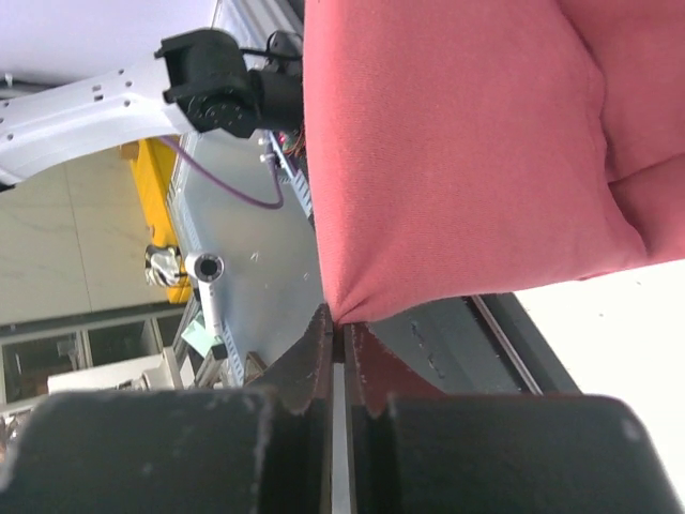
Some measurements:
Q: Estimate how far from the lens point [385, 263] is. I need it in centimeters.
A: 13 cm.
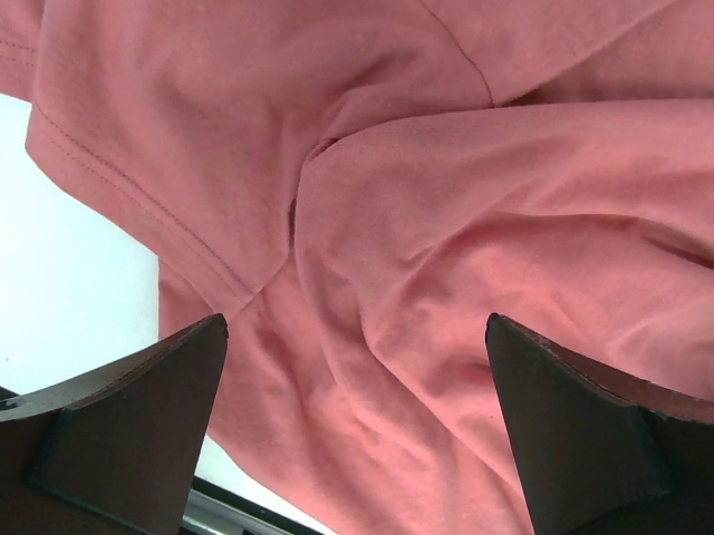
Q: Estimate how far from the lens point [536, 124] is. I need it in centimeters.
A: 17 cm.
